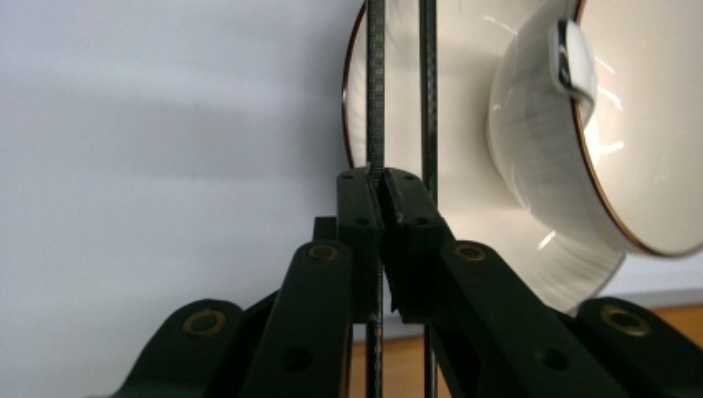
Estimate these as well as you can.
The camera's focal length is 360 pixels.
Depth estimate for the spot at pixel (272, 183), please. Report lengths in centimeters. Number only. 15.0
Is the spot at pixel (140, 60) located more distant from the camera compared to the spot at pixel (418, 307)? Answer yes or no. yes
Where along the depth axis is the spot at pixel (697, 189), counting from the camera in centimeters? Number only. 15.5
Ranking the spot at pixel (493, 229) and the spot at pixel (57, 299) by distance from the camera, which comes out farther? spot at pixel (493, 229)
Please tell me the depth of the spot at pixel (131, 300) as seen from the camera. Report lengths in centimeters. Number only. 12.9
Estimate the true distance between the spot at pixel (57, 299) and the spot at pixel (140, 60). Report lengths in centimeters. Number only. 8.9
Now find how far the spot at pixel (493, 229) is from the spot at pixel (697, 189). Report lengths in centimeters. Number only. 8.5
